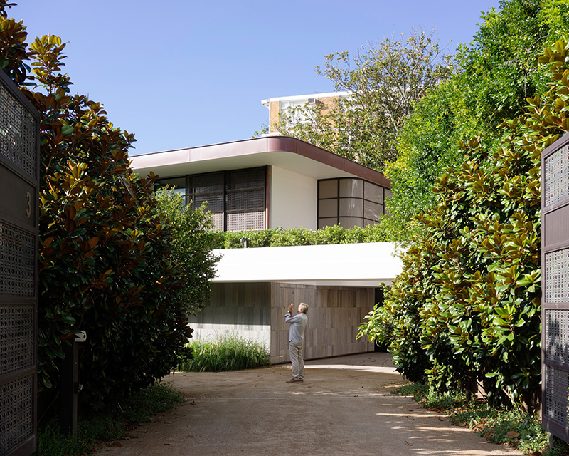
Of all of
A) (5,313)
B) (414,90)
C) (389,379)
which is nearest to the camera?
(5,313)

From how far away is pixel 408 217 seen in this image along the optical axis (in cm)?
1383

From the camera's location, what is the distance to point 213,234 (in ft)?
49.9

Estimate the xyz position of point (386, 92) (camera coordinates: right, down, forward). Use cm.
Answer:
(544, -719, 3225)

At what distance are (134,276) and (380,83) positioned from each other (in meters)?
26.8

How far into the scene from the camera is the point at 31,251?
4.74 metres

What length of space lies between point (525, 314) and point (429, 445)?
189cm

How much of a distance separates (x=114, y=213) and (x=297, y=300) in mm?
13769

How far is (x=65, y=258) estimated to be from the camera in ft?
18.7

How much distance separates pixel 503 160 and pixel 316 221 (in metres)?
15.8

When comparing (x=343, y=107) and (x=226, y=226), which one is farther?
(x=343, y=107)

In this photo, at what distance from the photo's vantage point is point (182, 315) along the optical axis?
9.87 meters

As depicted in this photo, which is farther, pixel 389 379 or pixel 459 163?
pixel 389 379

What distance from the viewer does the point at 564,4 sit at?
9156mm

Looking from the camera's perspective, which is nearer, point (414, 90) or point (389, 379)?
point (389, 379)

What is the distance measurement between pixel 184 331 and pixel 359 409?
3165mm

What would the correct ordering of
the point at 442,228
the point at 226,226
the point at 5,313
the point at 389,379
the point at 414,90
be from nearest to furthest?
the point at 5,313 → the point at 442,228 → the point at 389,379 → the point at 226,226 → the point at 414,90

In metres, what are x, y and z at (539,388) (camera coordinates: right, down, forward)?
(3.03, 1.90, 7.18)

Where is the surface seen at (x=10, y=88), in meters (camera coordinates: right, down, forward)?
(-1.96, -1.00, 4.33)

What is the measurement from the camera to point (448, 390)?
9.53 metres

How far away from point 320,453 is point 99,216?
3.59 meters

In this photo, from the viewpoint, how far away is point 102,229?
6.61 meters

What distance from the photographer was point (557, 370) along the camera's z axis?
5.73 meters
